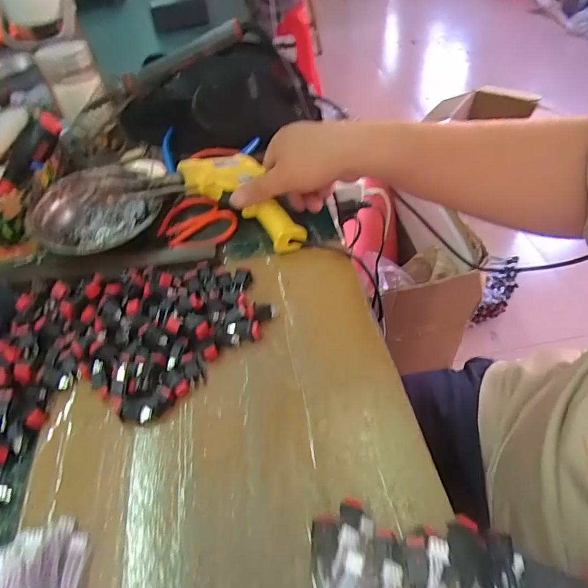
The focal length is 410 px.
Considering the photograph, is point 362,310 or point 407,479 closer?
point 407,479

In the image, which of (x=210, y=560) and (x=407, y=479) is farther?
(x=407, y=479)

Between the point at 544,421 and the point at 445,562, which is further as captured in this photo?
the point at 544,421

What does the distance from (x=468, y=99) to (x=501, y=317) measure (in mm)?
892

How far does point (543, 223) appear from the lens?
0.363 metres

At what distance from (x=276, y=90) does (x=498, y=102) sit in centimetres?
145.6

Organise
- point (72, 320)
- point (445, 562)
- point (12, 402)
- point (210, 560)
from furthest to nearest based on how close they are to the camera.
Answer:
point (72, 320) → point (12, 402) → point (210, 560) → point (445, 562)

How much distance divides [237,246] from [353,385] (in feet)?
0.628

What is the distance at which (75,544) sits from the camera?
9.38 inches

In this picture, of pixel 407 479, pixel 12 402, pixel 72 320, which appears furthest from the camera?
pixel 72 320

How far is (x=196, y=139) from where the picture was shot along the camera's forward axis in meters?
0.533

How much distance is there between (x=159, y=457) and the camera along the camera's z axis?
0.275 m

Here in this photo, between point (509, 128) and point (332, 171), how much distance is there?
0.153 meters

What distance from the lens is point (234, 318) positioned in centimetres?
33.5

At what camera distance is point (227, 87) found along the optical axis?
0.498 meters

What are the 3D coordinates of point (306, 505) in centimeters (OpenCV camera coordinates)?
(0.7, 12.9, 25.0)

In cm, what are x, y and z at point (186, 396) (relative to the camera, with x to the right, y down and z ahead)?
(-7.8, 7.4, 29.8)

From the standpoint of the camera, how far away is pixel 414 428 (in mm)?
279

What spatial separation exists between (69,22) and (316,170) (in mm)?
423

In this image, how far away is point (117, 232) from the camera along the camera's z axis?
0.409 m

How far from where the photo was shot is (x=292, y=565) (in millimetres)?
230

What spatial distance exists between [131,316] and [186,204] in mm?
163

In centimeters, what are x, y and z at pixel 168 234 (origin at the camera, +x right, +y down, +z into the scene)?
(-13.0, -6.2, 42.5)
